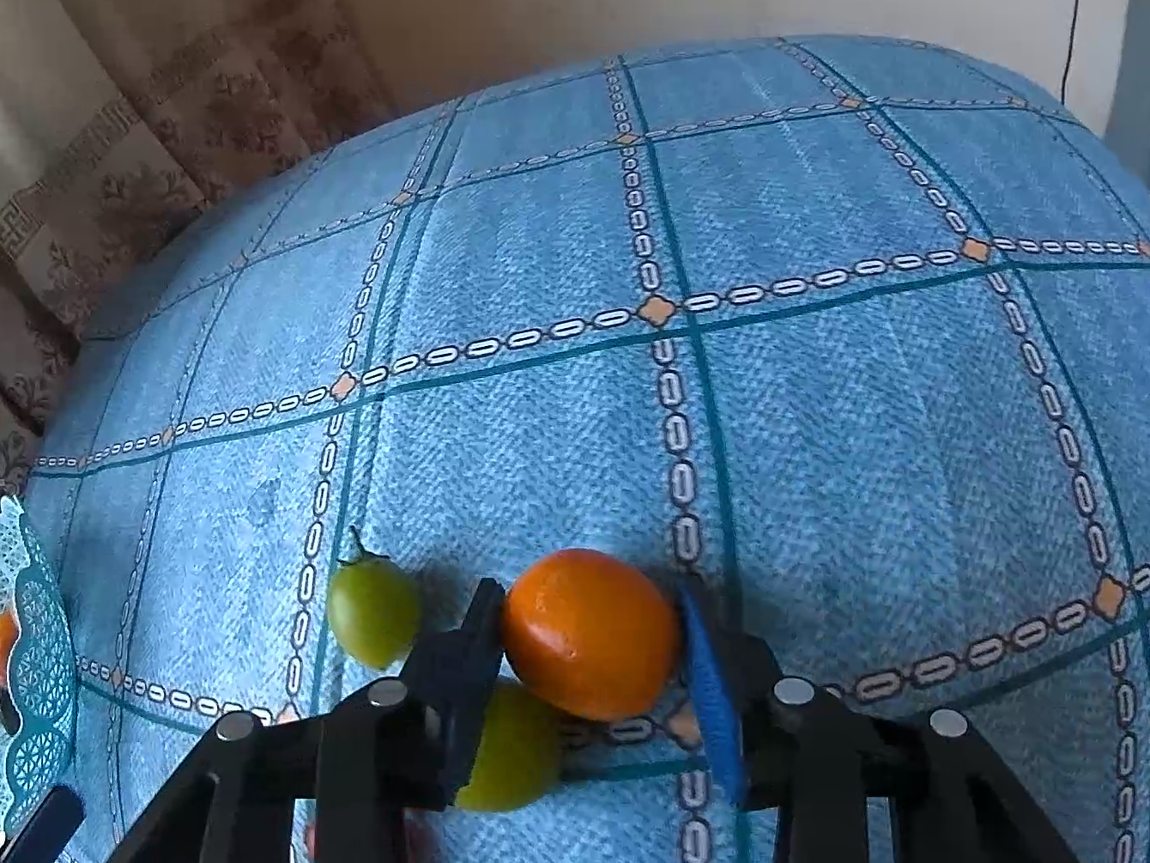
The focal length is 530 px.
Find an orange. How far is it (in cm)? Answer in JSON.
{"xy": [588, 632], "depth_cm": 10.2}
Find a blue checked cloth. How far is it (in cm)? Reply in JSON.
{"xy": [826, 325], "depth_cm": 15.6}
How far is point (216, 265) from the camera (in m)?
0.29
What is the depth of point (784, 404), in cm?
14.8
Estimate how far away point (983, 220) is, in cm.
15.3
